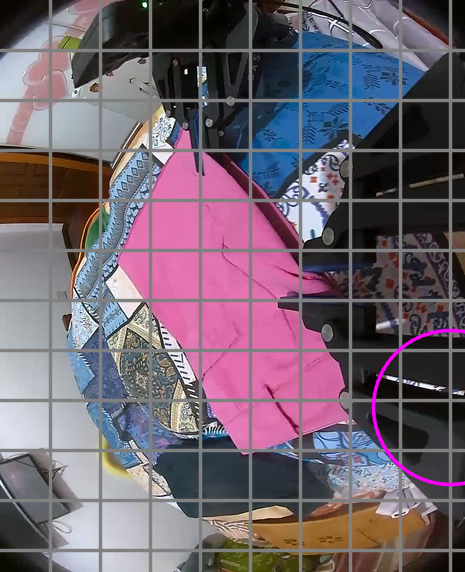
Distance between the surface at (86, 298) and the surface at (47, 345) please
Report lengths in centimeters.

118.4 cm

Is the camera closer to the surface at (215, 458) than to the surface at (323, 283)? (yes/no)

no

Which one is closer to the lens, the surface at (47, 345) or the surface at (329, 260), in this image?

the surface at (329, 260)

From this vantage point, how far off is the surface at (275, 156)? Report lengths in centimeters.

13.9 cm

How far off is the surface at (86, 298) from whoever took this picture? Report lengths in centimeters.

45.4 cm

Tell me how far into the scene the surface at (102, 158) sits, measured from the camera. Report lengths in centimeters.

105.1 cm

